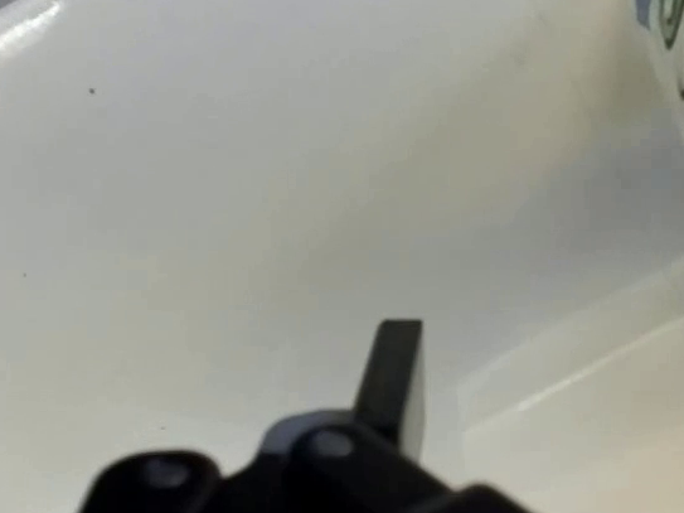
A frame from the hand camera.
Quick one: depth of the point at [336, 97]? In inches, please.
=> approx. 10.8 inches
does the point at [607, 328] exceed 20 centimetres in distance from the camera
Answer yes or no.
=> yes
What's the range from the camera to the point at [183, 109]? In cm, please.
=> approx. 27.6 centimetres
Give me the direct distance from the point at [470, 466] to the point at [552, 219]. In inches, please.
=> approx. 4.8 inches
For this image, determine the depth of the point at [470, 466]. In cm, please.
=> approx. 37.1 centimetres
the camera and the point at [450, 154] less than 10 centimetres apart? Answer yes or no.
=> no
